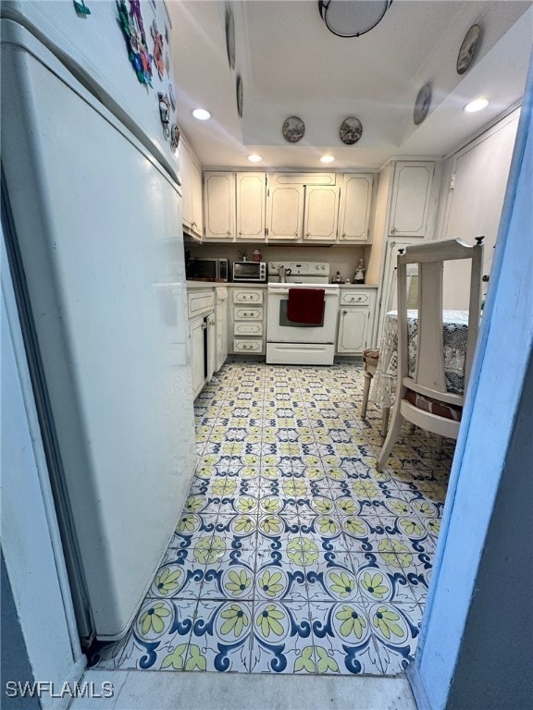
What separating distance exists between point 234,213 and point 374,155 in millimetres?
1536

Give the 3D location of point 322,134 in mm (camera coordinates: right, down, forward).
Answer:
(532, -2099, 2660)

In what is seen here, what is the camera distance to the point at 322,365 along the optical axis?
314 centimetres

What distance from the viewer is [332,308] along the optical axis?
2.95m

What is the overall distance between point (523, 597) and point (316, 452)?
1.11m

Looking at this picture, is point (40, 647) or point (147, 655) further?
point (147, 655)

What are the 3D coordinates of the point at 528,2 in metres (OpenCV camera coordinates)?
(1.22, -1.64, 1.30)

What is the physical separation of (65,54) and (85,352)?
0.49 m

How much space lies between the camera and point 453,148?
256 cm

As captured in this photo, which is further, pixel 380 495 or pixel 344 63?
pixel 344 63

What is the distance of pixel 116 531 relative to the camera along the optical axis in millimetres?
624

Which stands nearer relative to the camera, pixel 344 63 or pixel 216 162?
pixel 344 63

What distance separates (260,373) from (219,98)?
2180 millimetres

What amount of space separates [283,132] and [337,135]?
51 cm

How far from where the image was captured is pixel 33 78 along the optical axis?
403mm

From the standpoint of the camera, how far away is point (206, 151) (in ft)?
8.90

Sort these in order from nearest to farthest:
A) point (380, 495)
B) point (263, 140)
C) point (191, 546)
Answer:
point (191, 546)
point (380, 495)
point (263, 140)

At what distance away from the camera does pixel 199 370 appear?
197 centimetres

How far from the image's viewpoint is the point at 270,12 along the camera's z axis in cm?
176

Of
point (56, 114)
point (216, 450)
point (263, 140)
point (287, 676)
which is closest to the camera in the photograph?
point (56, 114)

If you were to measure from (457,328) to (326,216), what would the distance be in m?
2.55

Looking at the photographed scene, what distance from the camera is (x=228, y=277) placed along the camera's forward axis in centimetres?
346

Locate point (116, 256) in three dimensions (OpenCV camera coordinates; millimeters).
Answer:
(-324, -212, 603)
